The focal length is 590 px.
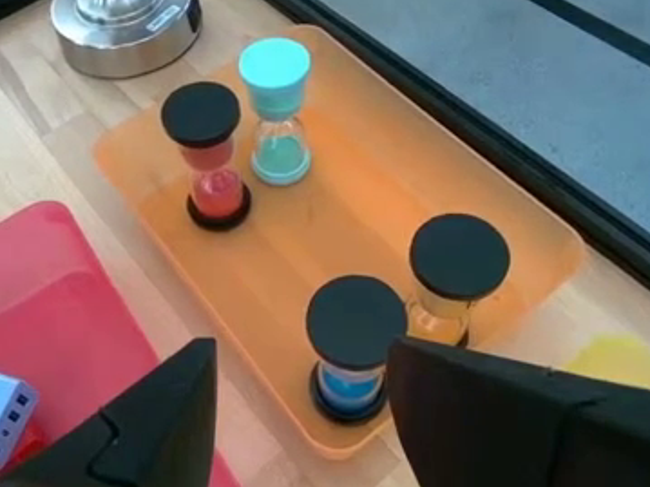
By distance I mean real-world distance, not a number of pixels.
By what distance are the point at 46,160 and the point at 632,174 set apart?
1.410m

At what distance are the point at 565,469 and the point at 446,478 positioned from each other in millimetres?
28

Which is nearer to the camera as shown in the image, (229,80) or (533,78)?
(229,80)

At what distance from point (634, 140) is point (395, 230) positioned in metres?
1.356

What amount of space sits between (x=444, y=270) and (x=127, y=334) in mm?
209

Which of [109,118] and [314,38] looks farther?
[109,118]

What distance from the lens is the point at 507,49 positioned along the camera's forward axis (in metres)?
1.723

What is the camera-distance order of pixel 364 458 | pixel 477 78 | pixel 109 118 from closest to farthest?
pixel 364 458, pixel 109 118, pixel 477 78

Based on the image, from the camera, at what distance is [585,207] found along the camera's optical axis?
0.412m

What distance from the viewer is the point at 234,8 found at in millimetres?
548

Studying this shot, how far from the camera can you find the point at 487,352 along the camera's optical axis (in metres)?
0.371

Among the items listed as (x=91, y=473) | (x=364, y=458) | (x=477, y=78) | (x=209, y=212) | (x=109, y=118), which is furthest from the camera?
(x=477, y=78)

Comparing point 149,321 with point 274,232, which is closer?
point 149,321

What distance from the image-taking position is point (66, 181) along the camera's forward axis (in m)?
0.439

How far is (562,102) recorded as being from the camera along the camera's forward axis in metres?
1.615

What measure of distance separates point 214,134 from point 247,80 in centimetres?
4.8

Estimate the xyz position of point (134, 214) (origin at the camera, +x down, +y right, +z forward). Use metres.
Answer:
(-0.022, -0.141, 0.424)

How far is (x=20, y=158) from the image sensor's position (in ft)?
1.484

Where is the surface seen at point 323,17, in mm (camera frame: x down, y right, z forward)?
(-195, -4, 518)

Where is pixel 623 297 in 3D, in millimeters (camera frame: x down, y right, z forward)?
(35, 186, 393)

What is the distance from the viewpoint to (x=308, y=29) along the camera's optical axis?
0.430 meters

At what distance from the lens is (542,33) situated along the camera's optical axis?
1760 millimetres

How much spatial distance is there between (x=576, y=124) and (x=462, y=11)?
50.8 centimetres
